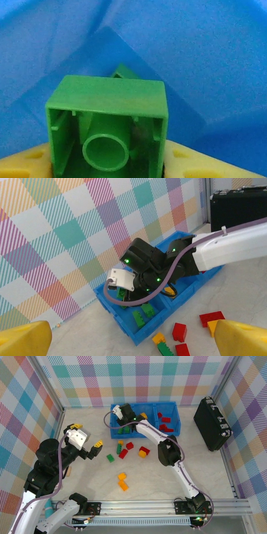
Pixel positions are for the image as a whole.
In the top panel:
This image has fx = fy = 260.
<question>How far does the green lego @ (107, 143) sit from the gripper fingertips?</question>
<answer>19 mm away.</answer>
